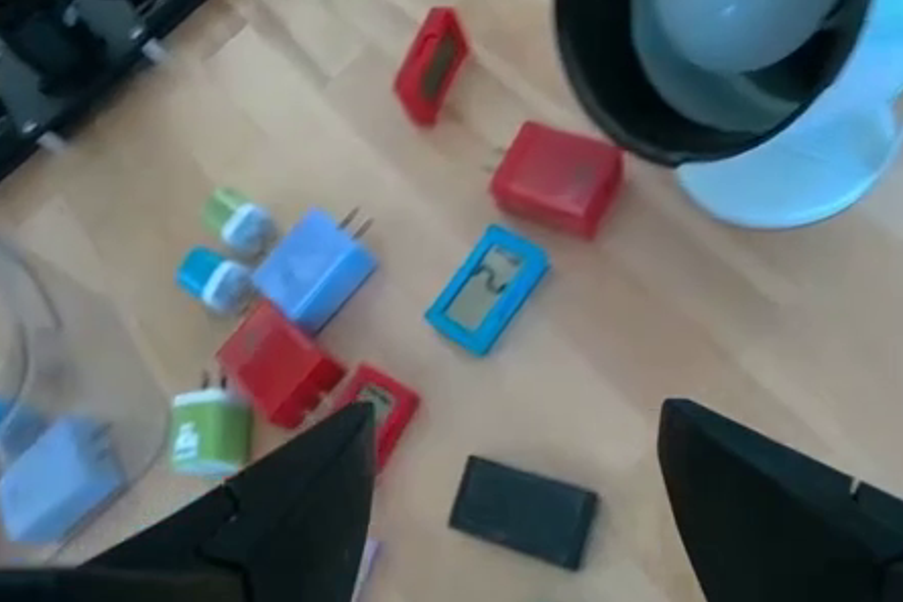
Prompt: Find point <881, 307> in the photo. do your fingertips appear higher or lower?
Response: lower

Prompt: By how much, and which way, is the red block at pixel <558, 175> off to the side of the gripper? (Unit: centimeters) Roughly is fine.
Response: right: 4 cm

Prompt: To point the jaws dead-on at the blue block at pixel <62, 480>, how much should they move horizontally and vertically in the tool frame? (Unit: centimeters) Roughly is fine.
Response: left: 23 cm; down: 15 cm

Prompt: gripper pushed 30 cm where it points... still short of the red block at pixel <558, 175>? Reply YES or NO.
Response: NO

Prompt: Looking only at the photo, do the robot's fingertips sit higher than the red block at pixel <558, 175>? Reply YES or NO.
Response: NO

